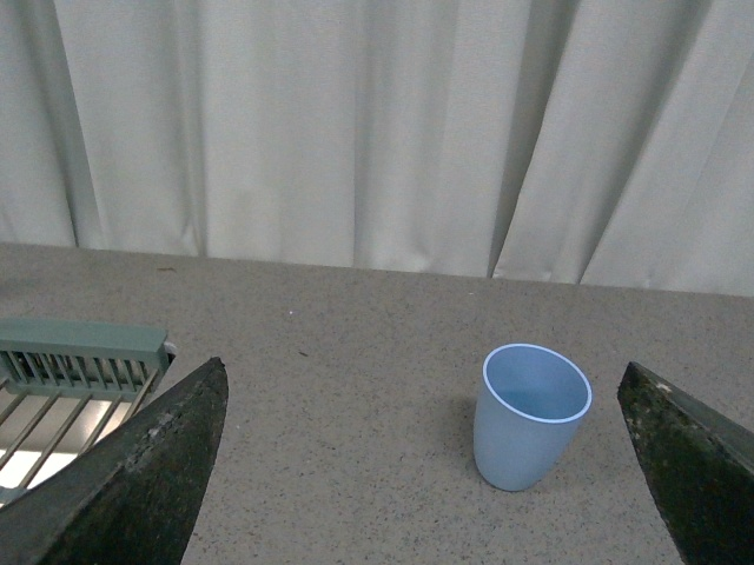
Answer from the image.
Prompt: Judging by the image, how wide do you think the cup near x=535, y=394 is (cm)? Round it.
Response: approximately 7 centimetres

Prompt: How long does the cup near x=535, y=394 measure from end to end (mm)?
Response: approximately 116 millimetres

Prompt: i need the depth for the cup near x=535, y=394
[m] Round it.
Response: approximately 0.39 metres

